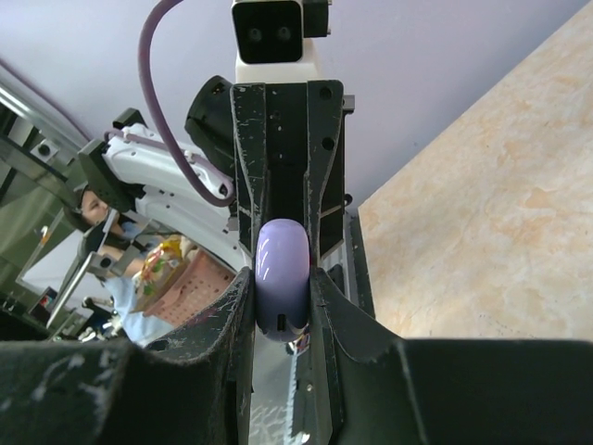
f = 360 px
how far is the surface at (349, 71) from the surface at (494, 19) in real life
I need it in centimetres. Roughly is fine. 27 cm
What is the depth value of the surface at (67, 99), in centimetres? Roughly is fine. 77 cm
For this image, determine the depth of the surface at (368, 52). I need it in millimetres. 681 mm
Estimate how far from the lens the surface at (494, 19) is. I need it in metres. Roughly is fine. 0.64 m
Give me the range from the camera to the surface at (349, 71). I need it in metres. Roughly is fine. 0.70 m
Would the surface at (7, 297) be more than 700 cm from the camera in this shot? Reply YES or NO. NO
